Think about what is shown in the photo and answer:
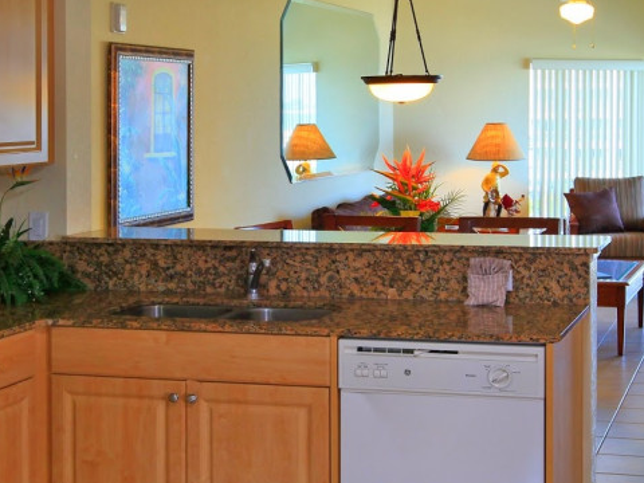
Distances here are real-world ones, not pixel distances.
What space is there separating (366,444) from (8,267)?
1.38m

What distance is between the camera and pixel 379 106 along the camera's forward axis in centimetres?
1028

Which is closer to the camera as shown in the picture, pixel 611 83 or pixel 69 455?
pixel 69 455

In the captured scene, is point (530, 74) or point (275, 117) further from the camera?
point (530, 74)

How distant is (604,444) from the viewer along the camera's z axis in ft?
18.5

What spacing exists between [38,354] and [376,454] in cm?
107

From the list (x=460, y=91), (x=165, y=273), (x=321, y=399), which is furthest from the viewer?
(x=460, y=91)

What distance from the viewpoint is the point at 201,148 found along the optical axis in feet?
21.1

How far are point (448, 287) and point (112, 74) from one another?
1.82 metres

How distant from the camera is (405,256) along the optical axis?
425cm

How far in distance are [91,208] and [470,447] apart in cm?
203

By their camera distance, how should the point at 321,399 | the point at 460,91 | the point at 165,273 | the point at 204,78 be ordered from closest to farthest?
the point at 321,399 → the point at 165,273 → the point at 204,78 → the point at 460,91

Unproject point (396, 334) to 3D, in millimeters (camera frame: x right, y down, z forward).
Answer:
(211, 265, 3650)

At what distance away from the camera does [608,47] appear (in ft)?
36.9

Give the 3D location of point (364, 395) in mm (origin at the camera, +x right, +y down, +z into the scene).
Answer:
(121, 440, 3676)

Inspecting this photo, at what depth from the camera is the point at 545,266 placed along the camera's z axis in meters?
4.13

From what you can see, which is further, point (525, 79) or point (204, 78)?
point (525, 79)

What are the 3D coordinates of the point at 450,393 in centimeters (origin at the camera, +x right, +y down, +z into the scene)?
(36, 43, 361)

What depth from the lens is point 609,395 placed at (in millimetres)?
6614

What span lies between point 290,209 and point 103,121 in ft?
9.02

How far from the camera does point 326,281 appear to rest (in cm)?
434

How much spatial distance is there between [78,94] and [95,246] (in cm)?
56

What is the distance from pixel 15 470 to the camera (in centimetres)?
376
